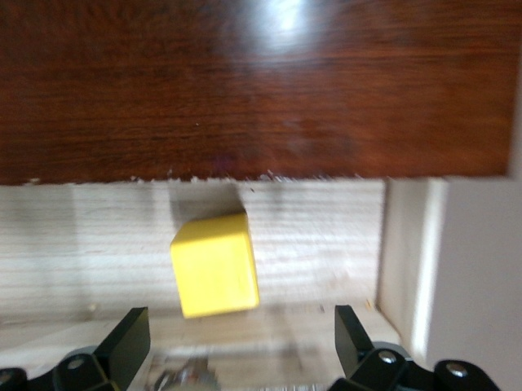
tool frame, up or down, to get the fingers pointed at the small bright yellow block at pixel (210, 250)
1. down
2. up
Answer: 2
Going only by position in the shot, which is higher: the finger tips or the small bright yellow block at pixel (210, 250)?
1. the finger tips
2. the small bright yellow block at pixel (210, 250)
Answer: 2
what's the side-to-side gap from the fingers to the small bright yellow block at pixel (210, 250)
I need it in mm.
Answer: left 20 mm
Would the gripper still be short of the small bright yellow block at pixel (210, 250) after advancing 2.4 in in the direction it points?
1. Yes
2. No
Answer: 2
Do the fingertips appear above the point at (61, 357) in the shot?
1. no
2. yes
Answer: 2
